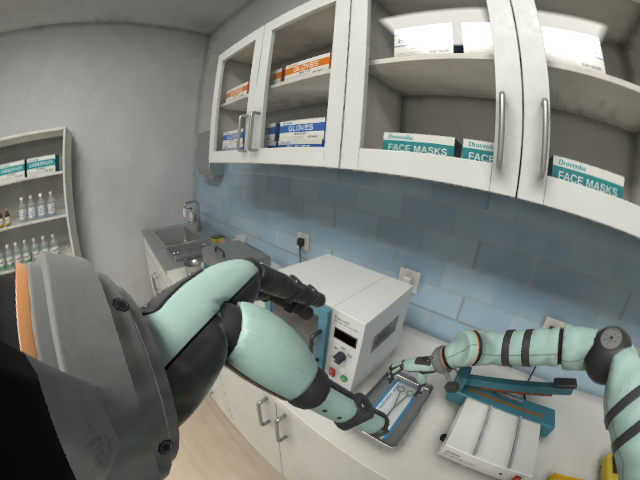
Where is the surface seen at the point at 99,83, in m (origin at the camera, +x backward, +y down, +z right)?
(-1.157, -1.262, -1.778)

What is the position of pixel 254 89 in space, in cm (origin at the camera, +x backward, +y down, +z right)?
(-81.3, -57.6, -25.1)

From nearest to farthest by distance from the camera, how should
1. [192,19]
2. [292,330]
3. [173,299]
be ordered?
1. [173,299]
2. [292,330]
3. [192,19]

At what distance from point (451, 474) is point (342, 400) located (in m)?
0.58

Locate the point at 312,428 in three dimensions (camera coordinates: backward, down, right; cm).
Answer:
(-47.5, 44.7, -1.8)

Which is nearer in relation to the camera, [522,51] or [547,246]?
[522,51]

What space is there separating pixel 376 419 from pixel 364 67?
0.67 meters

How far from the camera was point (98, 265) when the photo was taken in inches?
61.73

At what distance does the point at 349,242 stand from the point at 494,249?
1.898 feet

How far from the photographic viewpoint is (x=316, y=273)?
746 millimetres

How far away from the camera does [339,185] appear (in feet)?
3.37

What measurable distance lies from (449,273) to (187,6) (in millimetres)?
2469

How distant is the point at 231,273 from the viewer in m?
0.09

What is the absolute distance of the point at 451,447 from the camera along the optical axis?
353 mm

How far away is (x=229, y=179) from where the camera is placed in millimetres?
1660

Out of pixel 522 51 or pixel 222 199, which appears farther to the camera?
pixel 222 199

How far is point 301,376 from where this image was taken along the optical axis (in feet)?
0.25

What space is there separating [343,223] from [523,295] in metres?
0.75

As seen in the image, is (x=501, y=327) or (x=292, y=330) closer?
(x=292, y=330)

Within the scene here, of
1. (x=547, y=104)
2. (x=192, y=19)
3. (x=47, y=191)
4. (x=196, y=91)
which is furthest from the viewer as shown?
(x=196, y=91)

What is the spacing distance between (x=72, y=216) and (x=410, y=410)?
2316mm

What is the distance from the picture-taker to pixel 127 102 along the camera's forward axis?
4.636ft

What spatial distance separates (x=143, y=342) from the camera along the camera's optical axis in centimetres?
3.9
